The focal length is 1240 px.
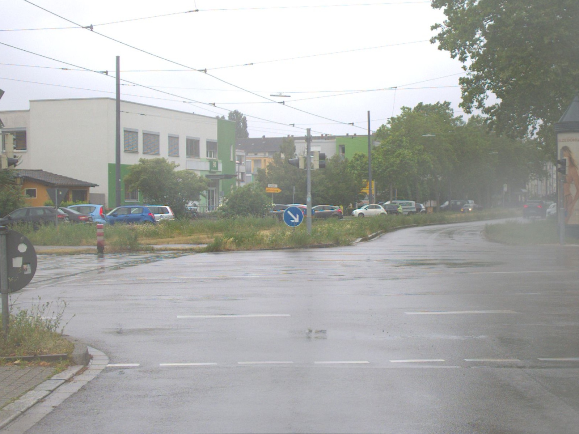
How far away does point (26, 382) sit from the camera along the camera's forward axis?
9966 millimetres

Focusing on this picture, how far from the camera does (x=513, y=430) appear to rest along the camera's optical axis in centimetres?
808

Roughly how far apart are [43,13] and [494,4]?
146 feet

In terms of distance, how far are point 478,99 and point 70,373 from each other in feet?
155

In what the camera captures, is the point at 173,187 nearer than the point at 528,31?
No

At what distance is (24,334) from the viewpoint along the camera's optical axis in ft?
37.6

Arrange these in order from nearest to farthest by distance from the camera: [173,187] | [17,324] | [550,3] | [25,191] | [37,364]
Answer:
[37,364], [17,324], [550,3], [25,191], [173,187]

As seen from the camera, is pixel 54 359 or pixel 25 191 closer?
pixel 54 359

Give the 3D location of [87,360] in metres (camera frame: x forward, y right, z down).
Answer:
(10.88, -1.77, 1.25)

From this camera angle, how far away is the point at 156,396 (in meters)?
9.38

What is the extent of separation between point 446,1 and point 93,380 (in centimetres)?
4638

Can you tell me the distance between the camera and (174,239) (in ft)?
142

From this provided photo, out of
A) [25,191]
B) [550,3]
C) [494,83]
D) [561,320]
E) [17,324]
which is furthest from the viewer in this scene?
[25,191]

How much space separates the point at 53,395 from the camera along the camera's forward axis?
9405mm

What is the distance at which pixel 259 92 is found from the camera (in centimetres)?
3597

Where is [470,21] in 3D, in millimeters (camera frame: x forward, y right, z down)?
(53086, 7746, -8332)

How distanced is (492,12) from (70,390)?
42987 mm

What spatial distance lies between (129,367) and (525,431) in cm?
402

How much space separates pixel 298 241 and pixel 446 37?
2196 cm

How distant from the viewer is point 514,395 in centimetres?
966

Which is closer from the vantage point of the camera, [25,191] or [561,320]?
[561,320]

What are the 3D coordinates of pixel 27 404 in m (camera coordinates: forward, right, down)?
(9.05, -1.92, 1.36)

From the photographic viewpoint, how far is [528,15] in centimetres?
4919
